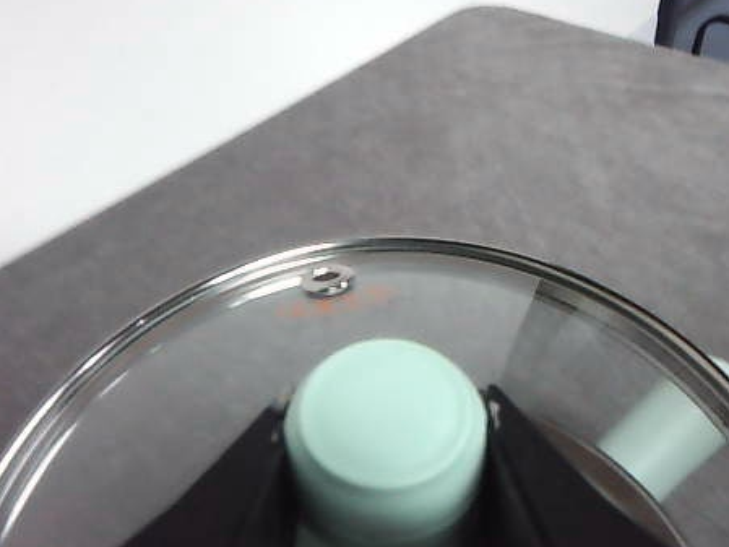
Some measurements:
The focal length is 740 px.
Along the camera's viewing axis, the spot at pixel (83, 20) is 20 inches out.
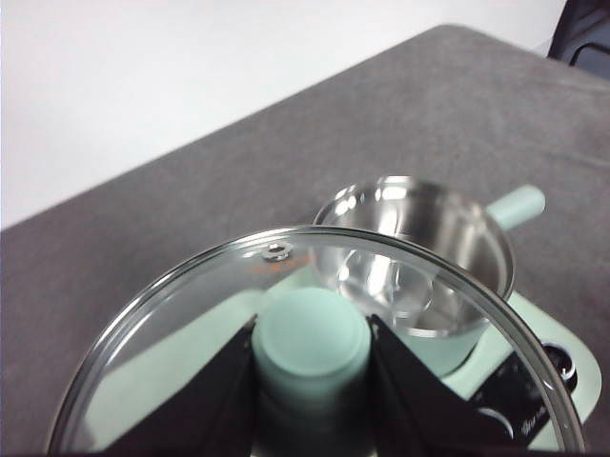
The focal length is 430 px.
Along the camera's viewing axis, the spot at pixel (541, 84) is 30 inches out.
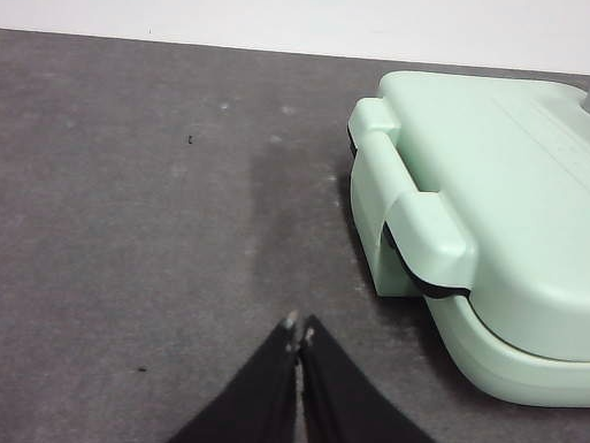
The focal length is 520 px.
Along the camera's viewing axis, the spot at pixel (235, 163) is 17 inches out.
